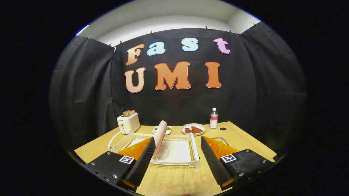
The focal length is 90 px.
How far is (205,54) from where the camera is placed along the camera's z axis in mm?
741

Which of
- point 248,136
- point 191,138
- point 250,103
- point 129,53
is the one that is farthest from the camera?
point 129,53

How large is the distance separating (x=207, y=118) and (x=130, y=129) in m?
0.694

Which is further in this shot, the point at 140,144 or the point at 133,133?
the point at 133,133

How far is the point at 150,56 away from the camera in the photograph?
31.81 inches

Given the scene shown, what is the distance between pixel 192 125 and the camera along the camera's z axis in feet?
2.374

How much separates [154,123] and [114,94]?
2.111 ft

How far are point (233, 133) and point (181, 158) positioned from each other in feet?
1.349

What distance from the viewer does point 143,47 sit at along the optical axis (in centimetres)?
80.1

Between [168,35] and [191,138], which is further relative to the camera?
[168,35]

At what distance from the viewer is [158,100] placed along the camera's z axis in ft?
2.800

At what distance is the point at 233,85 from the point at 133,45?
4.231 ft

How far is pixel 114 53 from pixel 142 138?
1.299m

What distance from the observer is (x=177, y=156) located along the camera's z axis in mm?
344

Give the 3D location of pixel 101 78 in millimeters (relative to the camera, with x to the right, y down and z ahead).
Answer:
(-891, -320, 749)

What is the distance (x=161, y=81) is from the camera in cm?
82.7

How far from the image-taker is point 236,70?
2.347 ft

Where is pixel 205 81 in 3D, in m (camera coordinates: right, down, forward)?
(0.260, -0.216, 0.779)

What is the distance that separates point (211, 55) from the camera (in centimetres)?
73.3

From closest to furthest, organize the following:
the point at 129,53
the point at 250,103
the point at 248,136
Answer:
the point at 248,136 < the point at 250,103 < the point at 129,53

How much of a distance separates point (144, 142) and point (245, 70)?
1082 millimetres

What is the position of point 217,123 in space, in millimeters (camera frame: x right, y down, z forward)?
(410, 245, 804)

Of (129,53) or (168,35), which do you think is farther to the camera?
(129,53)
